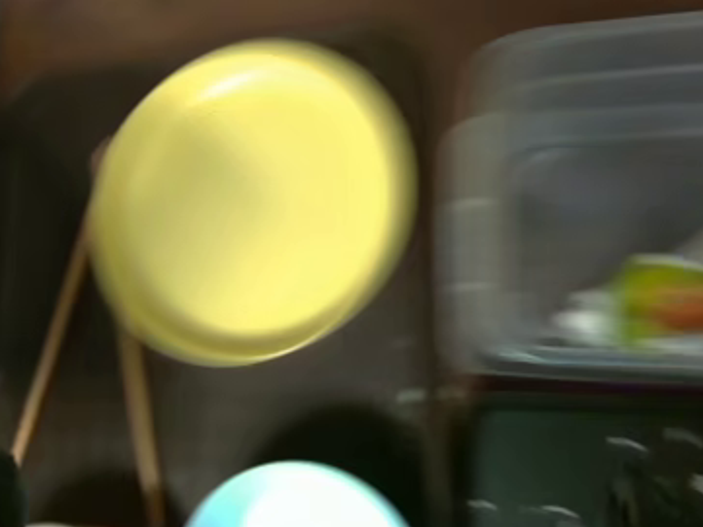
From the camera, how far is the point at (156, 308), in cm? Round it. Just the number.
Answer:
37
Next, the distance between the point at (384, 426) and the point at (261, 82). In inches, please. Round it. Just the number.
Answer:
8
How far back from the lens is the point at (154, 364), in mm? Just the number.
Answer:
368
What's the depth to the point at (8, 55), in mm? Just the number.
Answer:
438
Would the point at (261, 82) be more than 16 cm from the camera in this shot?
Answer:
Yes
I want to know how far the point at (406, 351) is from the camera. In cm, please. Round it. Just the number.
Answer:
34
